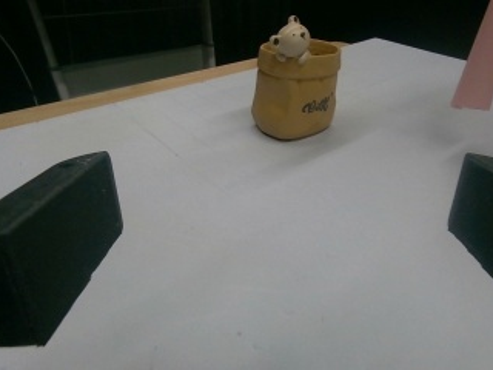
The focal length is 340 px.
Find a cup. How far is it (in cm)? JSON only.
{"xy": [296, 93], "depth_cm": 29.6}
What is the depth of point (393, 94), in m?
0.427
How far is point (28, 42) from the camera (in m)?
1.340
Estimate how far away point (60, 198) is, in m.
0.063
